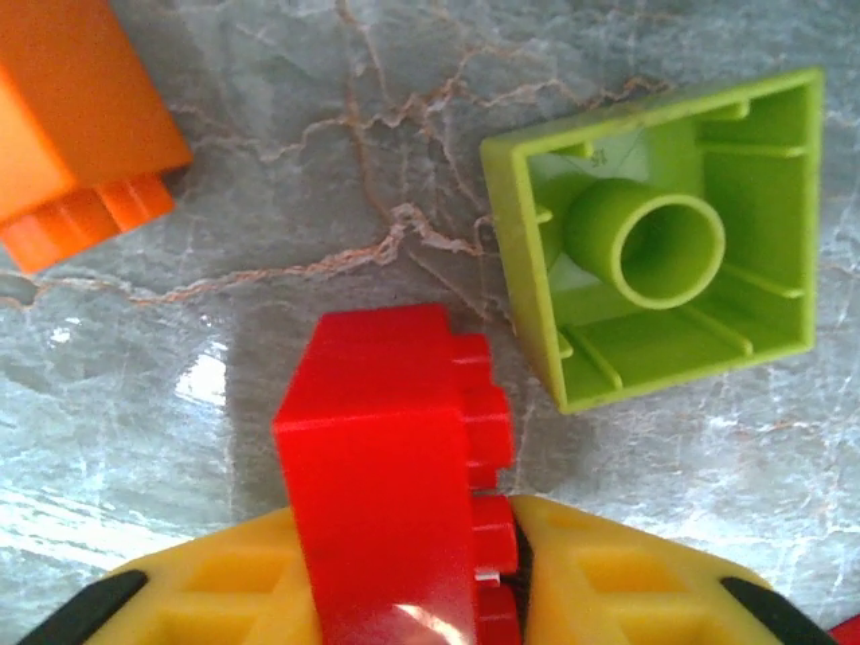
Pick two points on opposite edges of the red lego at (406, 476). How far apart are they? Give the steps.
Physical size: about 2.5 cm
Opposite edges: (287, 481), (498, 473)
Size in the image = sqrt((498 - 287)^2 + (481 - 473)^2) = 211 px
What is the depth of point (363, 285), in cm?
8.0
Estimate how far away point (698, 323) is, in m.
0.069
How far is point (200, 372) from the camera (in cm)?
8.3
